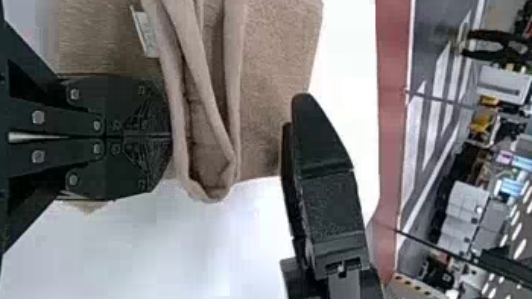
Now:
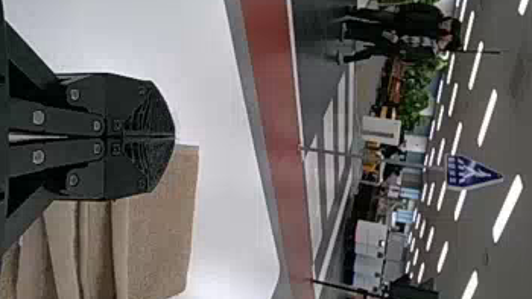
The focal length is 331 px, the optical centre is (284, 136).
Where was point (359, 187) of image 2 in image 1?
[463, 146]
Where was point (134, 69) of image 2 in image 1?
out of view
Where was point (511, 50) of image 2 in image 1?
out of view
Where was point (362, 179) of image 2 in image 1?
[468, 138]
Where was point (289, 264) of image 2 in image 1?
[375, 209]
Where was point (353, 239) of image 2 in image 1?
[446, 198]
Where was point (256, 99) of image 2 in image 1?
hidden
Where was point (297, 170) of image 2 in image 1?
[398, 114]
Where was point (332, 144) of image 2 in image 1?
[441, 93]
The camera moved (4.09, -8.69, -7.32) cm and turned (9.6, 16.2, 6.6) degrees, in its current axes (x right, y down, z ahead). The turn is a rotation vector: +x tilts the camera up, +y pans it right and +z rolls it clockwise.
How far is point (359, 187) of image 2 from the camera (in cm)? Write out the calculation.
In image 1: (463, 146)
Lens distortion: small
Corrected for the turn = (463, 146) rotated by (-9.6, -16.2, -6.6) degrees = (360, 185)
Parallax in y = 185 − 187 = -2 px, too small to triangulate
Depth by eye ≈ 916.1 cm
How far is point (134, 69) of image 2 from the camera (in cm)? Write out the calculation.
In image 1: out of view, so can't triangulate
Depth by eye ≈ 34.3 cm
